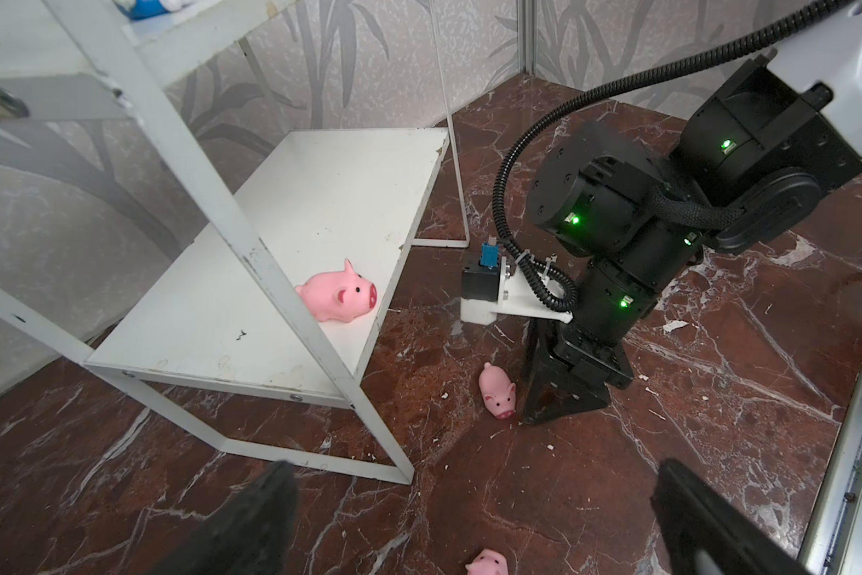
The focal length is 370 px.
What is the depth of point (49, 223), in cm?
44.5
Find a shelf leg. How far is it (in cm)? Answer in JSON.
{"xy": [158, 126], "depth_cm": 10.2}
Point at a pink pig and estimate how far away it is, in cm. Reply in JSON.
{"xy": [337, 295], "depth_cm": 23.5}
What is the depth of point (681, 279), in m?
0.445
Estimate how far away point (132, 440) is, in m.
0.391
